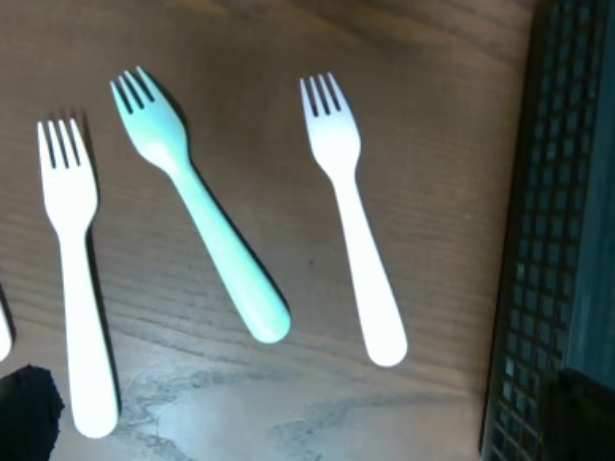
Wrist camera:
Input: After mirroring the image top-to-bottom, on which side of the gripper, left or right, would the teal fork near x=153, y=124 sit?
Output: left
Input: To separate the white fork near x=69, y=189 from the gripper, is it good advice to move the white fork near x=69, y=189 toward the camera image's right?
Output: no
Input: Suppose a robot drags the white fork near x=69, y=189 a little to the right. Relative to the image, is that away from the centre or toward the centre?
Output: toward the centre
Input: From the camera's view, which way should the gripper move to reach the teal fork near x=153, y=124: left or right?
Output: left
